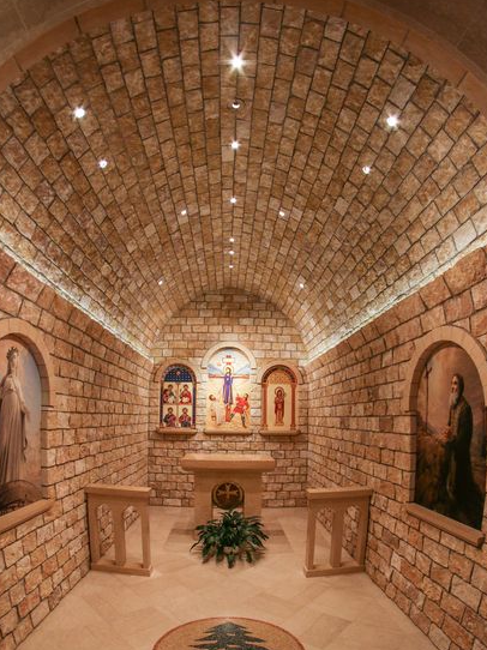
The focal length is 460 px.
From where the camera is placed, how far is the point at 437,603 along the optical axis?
463cm

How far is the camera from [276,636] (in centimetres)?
481

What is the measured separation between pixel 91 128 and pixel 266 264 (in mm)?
5910

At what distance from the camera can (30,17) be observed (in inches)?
91.0

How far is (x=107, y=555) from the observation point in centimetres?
718

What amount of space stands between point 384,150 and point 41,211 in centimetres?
380

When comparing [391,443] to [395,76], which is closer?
[395,76]

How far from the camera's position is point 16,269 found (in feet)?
15.1

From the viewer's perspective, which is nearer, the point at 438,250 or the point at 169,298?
the point at 438,250

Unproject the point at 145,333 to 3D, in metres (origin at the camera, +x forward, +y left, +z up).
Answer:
(11.27, 2.41, -0.23)

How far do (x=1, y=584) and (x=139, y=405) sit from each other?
23.1 feet

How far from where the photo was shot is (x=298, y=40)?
463cm

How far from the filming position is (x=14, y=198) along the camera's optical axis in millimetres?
4502

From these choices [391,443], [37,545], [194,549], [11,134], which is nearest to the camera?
[11,134]

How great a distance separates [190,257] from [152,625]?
7057mm

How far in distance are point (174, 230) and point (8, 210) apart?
422cm

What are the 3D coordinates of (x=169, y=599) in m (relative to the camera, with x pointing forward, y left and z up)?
(5.73, 0.95, -3.51)

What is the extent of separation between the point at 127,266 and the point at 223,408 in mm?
5793

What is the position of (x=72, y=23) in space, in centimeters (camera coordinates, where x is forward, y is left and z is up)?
(250, 91, 161)

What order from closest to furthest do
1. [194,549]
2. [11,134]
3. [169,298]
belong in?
[11,134] < [194,549] < [169,298]

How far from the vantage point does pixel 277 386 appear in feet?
41.7

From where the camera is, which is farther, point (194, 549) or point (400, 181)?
point (194, 549)

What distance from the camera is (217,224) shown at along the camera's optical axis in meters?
9.06
